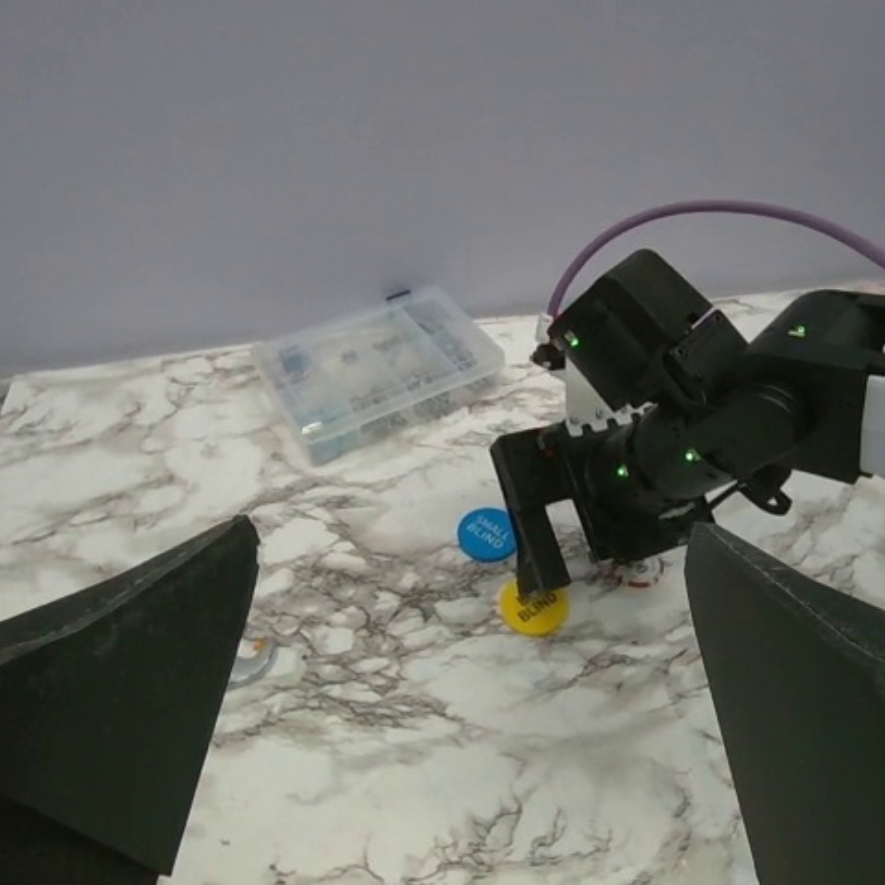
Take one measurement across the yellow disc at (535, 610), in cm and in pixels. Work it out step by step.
Actual span ≈ 4.8 cm
Endpoints: (500, 605), (566, 615)
Span in the image = √((566 − 500)² + (615 − 605)²) = 67 px
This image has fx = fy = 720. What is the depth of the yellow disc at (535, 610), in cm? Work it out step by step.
Distance from the camera = focal length × actual span ÷ span in the image = 720 × 4.8 ÷ 67 = 51.6 cm
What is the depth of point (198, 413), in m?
0.663
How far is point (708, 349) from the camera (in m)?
0.355
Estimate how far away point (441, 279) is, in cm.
72.9
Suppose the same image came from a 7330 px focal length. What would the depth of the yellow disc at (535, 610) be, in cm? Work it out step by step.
Distance from the camera = focal length × actual span ÷ span in the image = 7330 × 4.8 ÷ 67 = 525.1 cm
